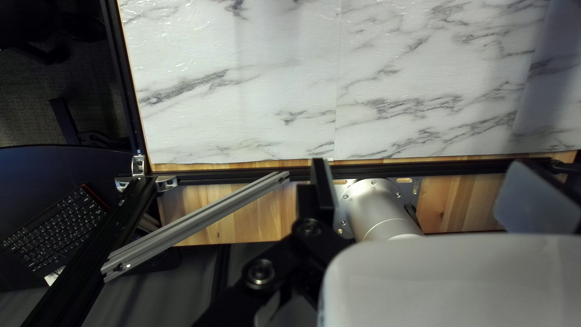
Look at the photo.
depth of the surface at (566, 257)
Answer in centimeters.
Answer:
7.1 centimetres
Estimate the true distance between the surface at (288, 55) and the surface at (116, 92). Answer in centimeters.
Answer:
111.2 centimetres
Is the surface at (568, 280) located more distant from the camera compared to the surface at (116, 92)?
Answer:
no
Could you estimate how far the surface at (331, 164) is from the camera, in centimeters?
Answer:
55.3 centimetres
